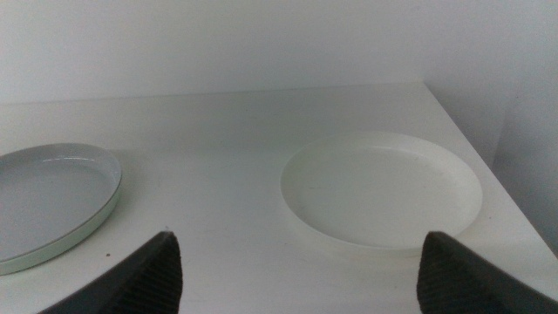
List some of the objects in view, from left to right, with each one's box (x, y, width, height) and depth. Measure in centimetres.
1. white round plate: [0, 144, 121, 131]; 40.7 cm
2. white round plate: [281, 132, 201, 124]; 38.1 cm

